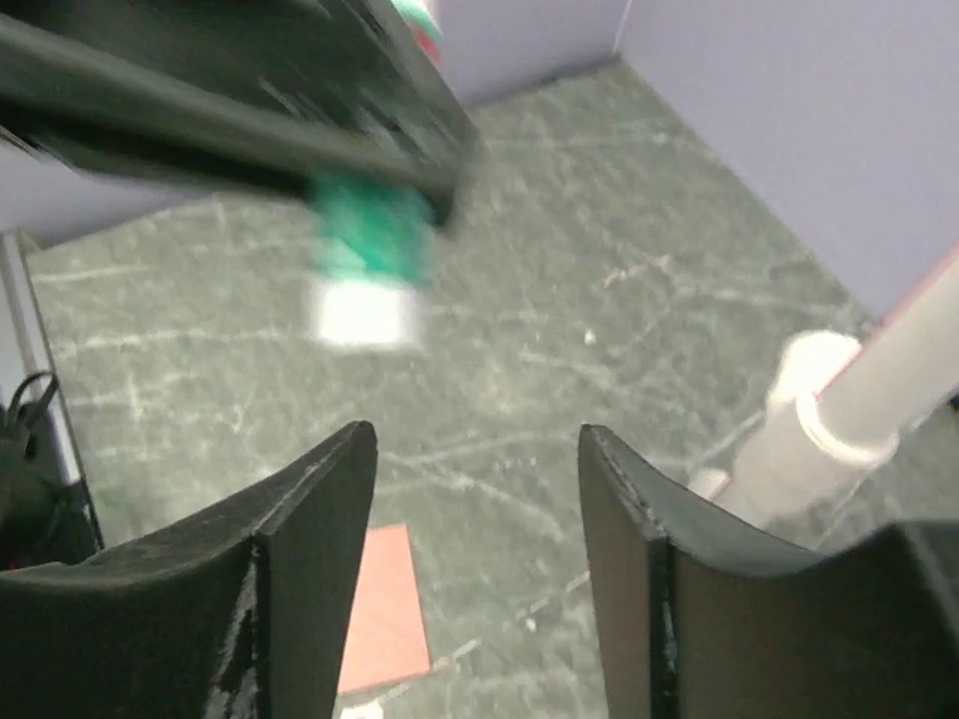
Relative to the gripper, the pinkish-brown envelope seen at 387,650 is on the left.
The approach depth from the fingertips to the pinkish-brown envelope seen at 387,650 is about 5.7 cm.
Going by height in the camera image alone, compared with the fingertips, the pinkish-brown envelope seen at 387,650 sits lower.
